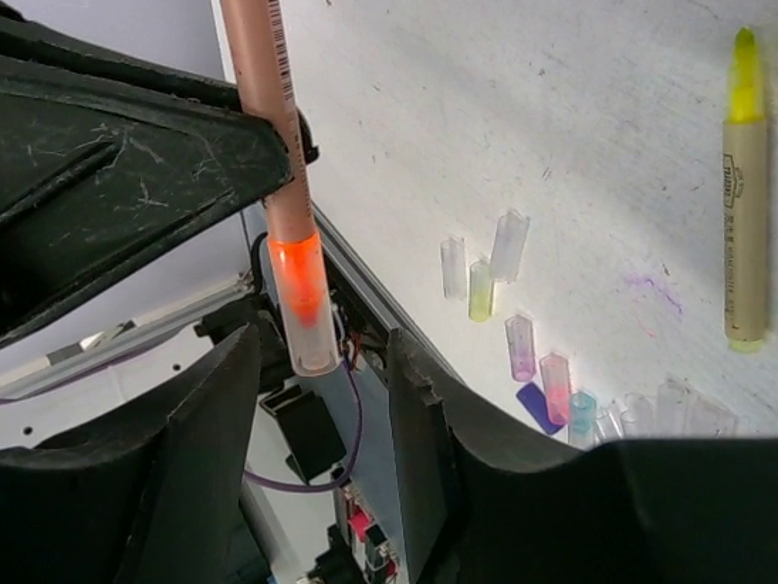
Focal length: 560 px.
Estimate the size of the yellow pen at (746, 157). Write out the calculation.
True size ~ 10.4 cm
Edges: (746, 29), (746, 351)
Size in the image = 351 - 29 = 322 px
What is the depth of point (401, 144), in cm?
35.4
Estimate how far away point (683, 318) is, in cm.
21.7
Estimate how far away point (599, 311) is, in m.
0.258
